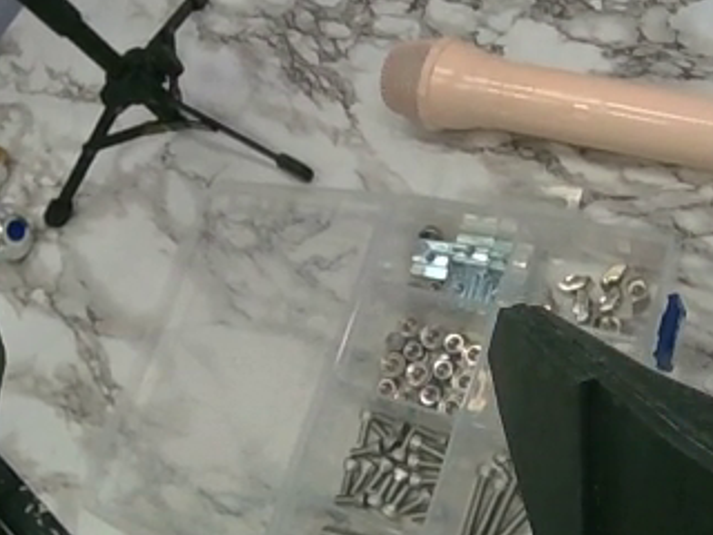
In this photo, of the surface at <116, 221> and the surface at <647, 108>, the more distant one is the surface at <116, 221>.
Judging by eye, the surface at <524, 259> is 43.0 cm from the camera.
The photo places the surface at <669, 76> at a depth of 44.1 cm.
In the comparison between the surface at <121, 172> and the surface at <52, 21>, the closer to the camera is the surface at <52, 21>.
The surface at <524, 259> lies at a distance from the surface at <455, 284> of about 3.5 cm.
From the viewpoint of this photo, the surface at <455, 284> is 43.8 cm away.
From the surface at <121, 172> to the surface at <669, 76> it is 34.2 cm.
